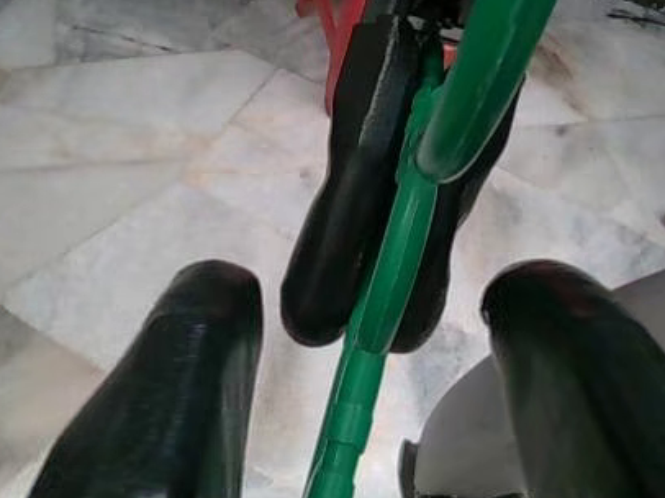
Question: what depth is pixel x=544, y=246 at
Answer in millimetres.
Answer: 1059

Question: Can you tell me whether pixel x=428, y=46 or pixel x=4, y=179 is closer to the camera?
Answer: pixel x=428, y=46

Question: From where this photo was taken, how far away is pixel x=82, y=207 (millimetres)?
Answer: 1031

Question: Q: distance between pixel x=46, y=220 and pixel x=112, y=302 (millimetres)?
Answer: 183

Question: Which one is less deep in the scene, pixel x=284, y=467 or pixel x=46, y=220?
Answer: pixel x=284, y=467

Question: Please compute the straight-line distance between pixel x=82, y=207 and pixel x=544, y=246. Answer in millimetres.
Answer: 726

Question: How long would a straight line from pixel x=428, y=46 to pixel x=4, y=179 be (millimetres)?
Answer: 1051

Question: Where along the depth axis is pixel x=112, y=302, counting from the camera (millimetres)?
Answer: 950

